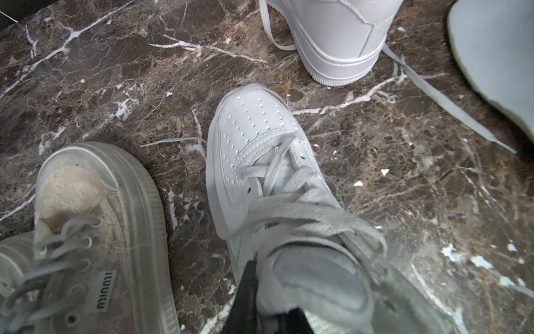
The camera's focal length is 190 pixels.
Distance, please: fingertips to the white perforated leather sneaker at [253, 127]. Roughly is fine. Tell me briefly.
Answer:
Around 0.09 metres, I'd say.
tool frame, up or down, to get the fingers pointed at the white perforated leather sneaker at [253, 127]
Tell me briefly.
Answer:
Go up.
